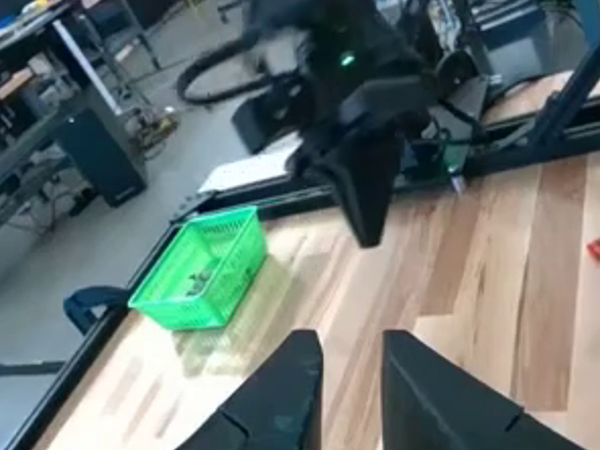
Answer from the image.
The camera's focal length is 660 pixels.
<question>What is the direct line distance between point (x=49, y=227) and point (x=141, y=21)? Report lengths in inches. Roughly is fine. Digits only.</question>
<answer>81</answer>
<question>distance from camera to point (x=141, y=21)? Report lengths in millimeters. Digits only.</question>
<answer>5355</answer>
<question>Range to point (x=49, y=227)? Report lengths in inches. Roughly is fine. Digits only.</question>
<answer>164</answer>
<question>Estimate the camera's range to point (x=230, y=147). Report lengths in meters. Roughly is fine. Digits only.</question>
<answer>3.83</answer>
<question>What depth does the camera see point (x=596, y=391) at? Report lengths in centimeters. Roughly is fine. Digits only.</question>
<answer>43</answer>
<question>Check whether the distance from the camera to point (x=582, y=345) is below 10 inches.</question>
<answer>no</answer>
